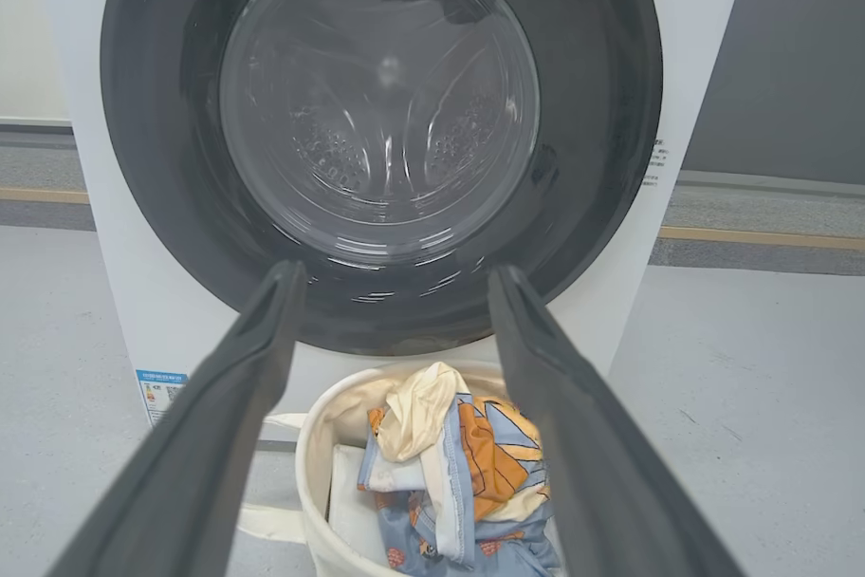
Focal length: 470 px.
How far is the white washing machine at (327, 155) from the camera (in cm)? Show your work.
Real size ≈ 63.3 cm
Edge pixels: (81, 155), (682, 155)
Apparent size = 682 − 81 = 601 px
Depth = focal length × real size / apparent size = 470 × 63.3 / 601 = 49.5 cm
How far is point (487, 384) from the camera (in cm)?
59.6
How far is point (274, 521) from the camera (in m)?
0.420
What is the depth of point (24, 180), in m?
1.338
